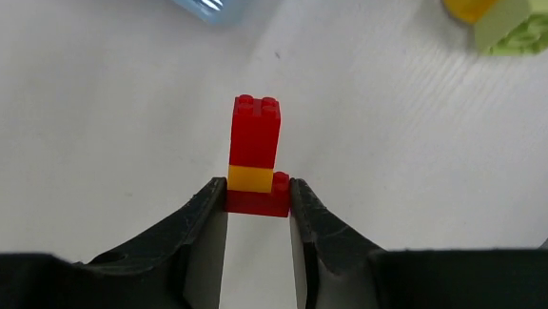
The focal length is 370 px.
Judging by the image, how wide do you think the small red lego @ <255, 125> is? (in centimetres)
1.6 cm

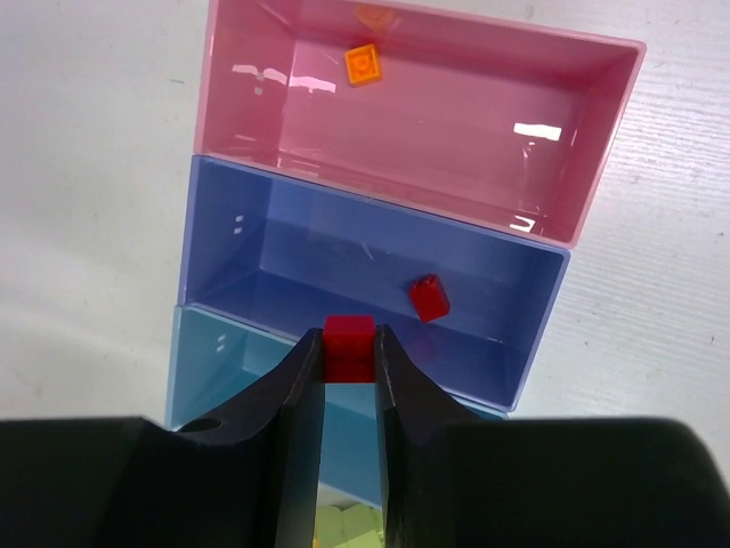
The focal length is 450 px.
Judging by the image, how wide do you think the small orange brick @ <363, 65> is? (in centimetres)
1.7 cm

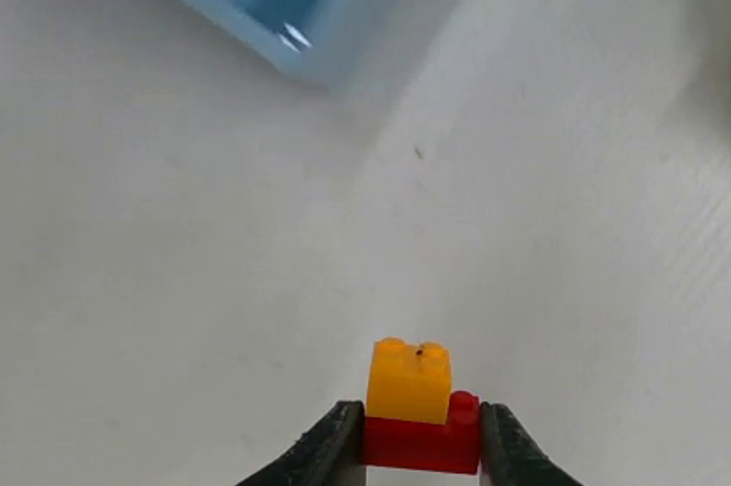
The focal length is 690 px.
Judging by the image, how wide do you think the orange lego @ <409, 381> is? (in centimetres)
1.5 cm

